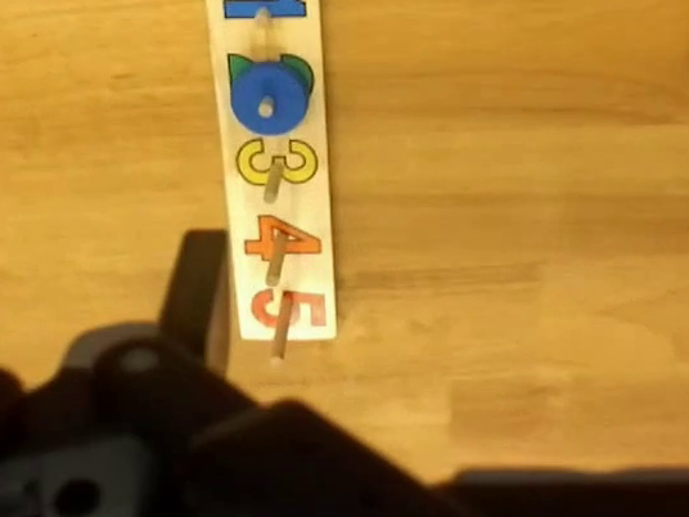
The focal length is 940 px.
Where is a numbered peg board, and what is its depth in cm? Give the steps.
Location: (302, 201)
Edges: (221, 161), (327, 153)
Span in pixels = sqrt((327 - 221)^2 + (161 - 153)^2) = 106 px
True span: about 5.6 cm
Depth = focal length * true span / span in pixels = 940 * 5.6 / 106 = 49.7 cm
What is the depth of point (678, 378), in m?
0.543
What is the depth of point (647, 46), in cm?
45.8
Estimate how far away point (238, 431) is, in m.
0.093
